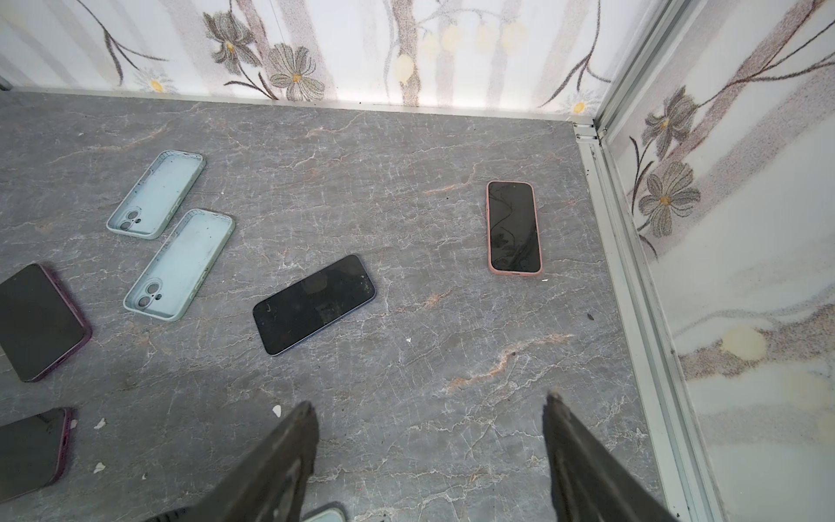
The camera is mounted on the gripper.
Q: For the pale phone case at pixel (x=163, y=290), the stationary target, which direction must the pink-edged phone at pixel (x=514, y=254) be moved horizontally in the image?
A: Left
Q: In comparison with the black phone at pixel (x=332, y=292), is the pink-edged phone at pixel (x=514, y=254) positioned left or right in the photo?
A: Right
Q: width of the pink-edged phone at pixel (x=514, y=254) less than 4.6 centimeters?
A: No
Q: Does the black phone at pixel (x=332, y=292) measure wider than 17 centimeters?
A: No
